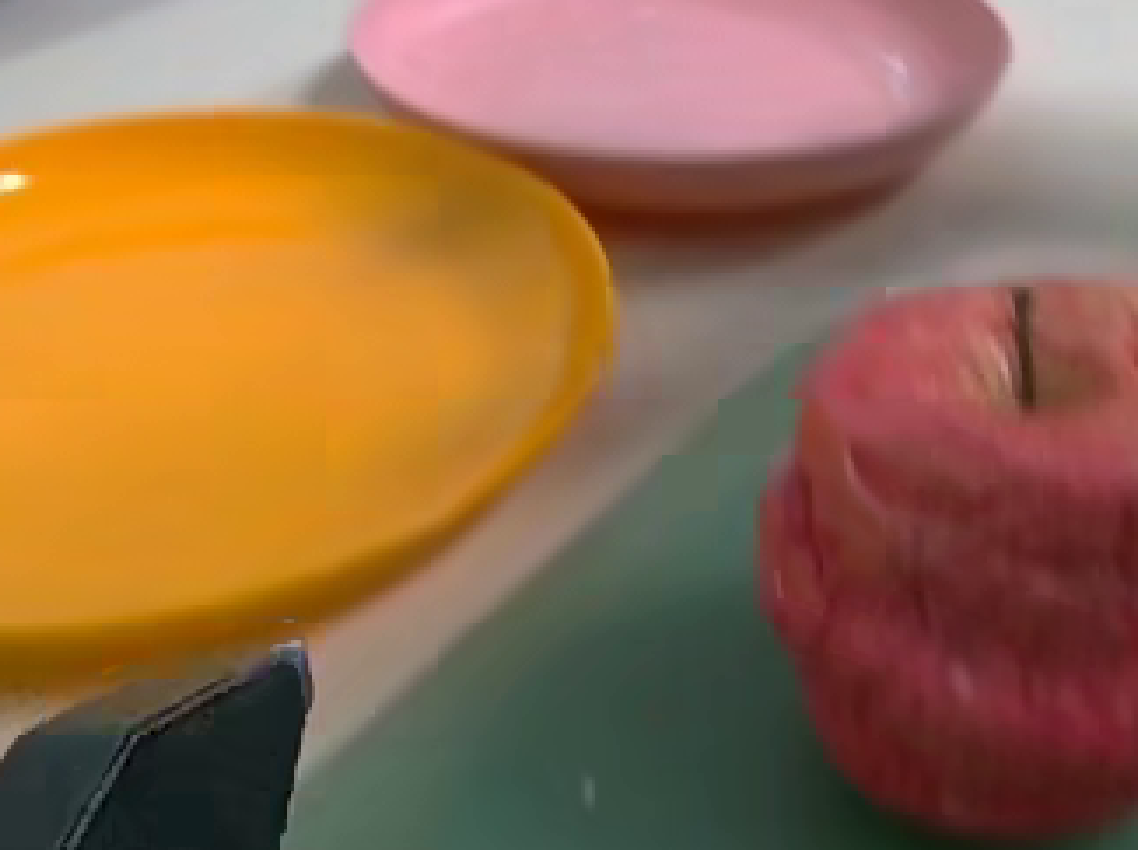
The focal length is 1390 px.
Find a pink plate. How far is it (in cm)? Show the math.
Location: (688, 68)
Opposite edges: (358, 66), (1006, 66)
Span in pixels = 1006 - 358 = 648 px
Physical span ~ 18.3 cm
Depth = focal length * physical span / span in pixels = 1390 * 18.3 / 648 = 39.3 cm
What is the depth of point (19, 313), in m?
0.314
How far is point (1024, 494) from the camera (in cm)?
16.3
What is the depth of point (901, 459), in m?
0.173
